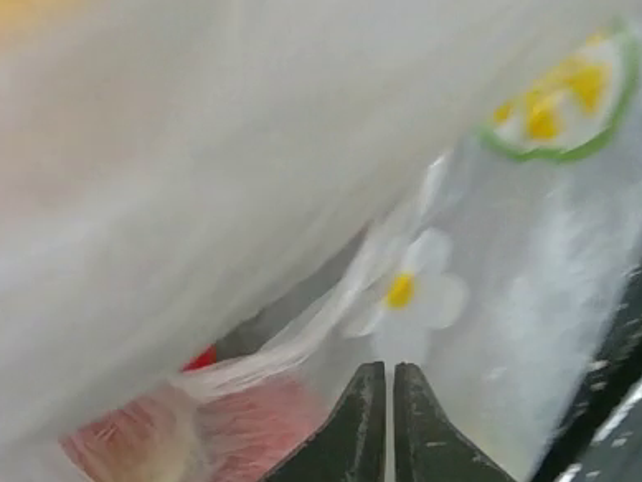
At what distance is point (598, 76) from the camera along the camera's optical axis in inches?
7.50

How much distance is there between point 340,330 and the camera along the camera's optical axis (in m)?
0.194

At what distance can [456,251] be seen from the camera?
200 millimetres

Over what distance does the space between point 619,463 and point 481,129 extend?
0.141m

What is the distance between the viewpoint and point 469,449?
0.095 metres

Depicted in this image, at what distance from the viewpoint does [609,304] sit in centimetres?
19.6

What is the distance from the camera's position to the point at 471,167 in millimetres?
203

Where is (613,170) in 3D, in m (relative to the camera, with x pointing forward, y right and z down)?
(0.194, 0.082, -0.020)

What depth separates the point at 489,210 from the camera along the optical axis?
200 millimetres

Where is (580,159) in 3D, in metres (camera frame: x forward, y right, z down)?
(0.196, 0.073, -0.023)

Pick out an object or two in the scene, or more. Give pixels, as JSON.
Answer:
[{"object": "bag", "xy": [101, 192]}, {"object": "pink fruit", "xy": [210, 448]}]

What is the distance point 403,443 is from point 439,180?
11.7 centimetres

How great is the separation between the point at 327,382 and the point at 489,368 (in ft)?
0.146

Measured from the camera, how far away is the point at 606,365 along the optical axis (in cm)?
26.4

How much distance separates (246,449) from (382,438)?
0.071 metres
